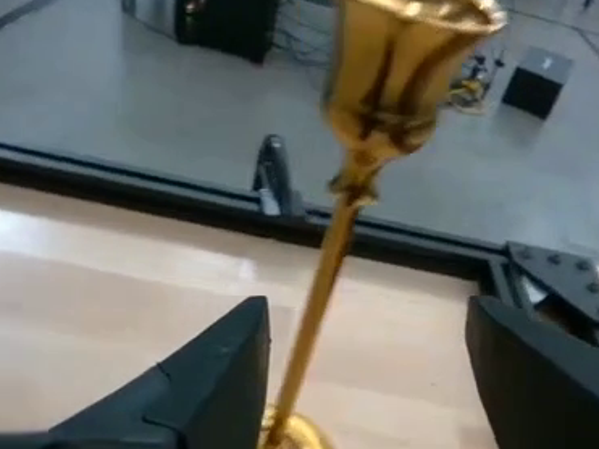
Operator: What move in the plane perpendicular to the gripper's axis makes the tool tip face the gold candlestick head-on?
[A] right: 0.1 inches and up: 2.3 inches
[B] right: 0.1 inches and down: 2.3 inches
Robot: A
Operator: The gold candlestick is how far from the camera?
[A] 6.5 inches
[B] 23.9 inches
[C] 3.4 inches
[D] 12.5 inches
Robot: C
